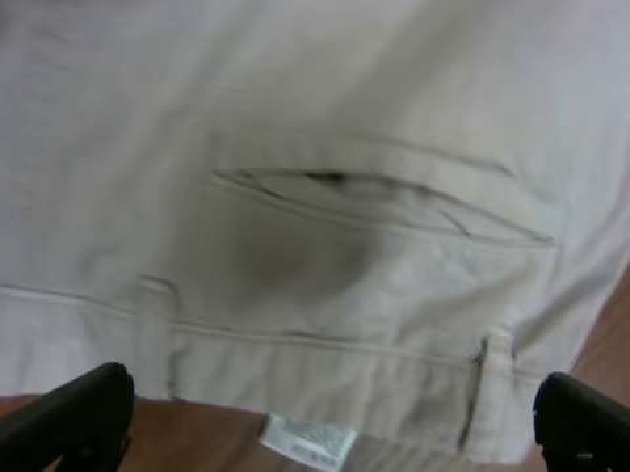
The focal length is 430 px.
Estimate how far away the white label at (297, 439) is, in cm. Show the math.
True size ≈ 3.8 cm
Edges: (263, 431), (347, 452)
Size in the image = √((347 − 263)² + (452 − 431)²) = 87 px
Depth = focal length × true size / size in the image = 430 × 3.8 / 87 = 18.8 cm
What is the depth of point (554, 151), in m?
0.189
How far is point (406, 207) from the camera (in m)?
0.181
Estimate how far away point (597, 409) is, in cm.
7.5
